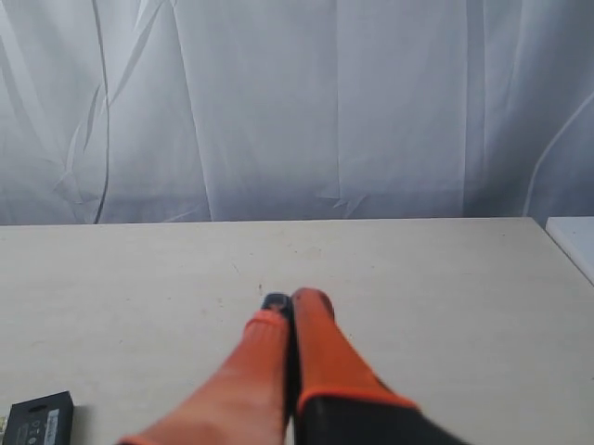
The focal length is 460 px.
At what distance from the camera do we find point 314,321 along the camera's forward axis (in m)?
0.099

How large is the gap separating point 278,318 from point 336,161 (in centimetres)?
71.4

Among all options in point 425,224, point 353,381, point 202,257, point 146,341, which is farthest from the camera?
point 425,224

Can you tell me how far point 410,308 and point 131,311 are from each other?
0.358m

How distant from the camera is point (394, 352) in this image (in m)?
0.519

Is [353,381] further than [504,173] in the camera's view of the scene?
No

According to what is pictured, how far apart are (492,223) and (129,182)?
25.16 inches

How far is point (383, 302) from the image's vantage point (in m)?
0.593

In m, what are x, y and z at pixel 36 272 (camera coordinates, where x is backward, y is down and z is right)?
(-0.680, 0.102, -0.381)

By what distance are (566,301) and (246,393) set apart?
0.630 m

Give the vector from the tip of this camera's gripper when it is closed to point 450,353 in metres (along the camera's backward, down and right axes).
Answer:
(-0.395, 0.137, 0.174)

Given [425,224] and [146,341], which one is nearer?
[146,341]

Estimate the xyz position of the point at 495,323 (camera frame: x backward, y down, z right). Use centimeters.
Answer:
(-55.5, 14.5, 24.0)

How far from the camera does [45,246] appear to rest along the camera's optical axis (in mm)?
740

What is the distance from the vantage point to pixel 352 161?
0.802 meters

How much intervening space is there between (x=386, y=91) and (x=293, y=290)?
1.170 ft

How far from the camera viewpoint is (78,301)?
2.018 feet

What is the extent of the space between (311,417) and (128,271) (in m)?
0.651

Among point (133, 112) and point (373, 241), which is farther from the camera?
point (133, 112)

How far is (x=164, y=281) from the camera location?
0.647m

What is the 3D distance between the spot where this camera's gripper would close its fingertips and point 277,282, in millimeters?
523

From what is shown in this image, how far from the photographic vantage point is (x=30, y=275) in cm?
67.1

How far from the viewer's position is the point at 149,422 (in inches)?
17.80

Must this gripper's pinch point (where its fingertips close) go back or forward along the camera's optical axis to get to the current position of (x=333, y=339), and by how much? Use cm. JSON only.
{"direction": "back", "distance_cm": 2.8}

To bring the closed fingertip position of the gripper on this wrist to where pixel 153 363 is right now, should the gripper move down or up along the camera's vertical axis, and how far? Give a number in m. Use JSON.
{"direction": "down", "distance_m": 0.149}

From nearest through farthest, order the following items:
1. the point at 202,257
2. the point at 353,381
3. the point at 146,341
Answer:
the point at 353,381
the point at 146,341
the point at 202,257

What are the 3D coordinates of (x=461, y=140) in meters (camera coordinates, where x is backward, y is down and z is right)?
(-0.777, -0.106, 0.281)
